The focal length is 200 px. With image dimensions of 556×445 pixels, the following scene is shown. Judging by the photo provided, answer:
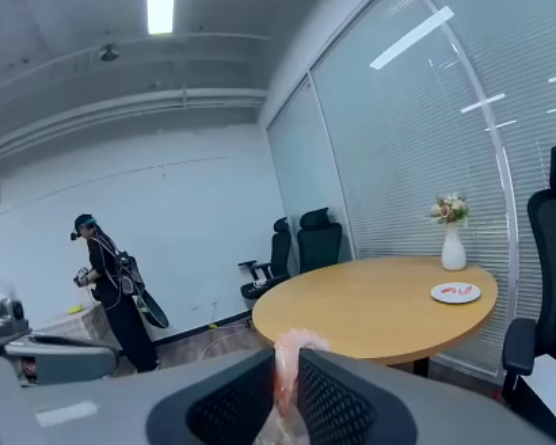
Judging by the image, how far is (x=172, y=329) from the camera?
2.151 m

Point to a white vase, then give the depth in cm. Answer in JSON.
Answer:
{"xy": [453, 250], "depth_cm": 65.5}

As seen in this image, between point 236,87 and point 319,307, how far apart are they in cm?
286.7

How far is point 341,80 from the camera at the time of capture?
1.341 metres

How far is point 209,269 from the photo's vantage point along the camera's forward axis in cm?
239.8

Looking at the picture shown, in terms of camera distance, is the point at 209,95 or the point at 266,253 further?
the point at 266,253

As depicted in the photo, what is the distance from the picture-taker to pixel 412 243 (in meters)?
1.090

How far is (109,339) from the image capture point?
1.510 m

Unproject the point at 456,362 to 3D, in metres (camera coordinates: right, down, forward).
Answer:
(1.044, 0.787, 0.779)

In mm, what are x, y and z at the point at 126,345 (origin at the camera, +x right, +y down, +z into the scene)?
(-1382, 1057, 1408)

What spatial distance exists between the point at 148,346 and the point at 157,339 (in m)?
0.613

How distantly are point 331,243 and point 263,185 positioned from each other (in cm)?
139.7

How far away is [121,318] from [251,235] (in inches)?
66.52

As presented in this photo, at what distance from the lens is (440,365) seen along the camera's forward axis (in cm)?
86.1

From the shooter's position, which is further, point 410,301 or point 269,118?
point 269,118

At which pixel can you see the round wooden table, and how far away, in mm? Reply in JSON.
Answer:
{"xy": [373, 307], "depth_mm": 569}

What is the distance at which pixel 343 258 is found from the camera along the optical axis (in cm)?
169.7

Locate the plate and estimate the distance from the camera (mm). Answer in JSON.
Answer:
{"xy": [456, 292], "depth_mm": 479}

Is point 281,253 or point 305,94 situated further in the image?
point 281,253

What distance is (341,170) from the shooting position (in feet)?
5.113
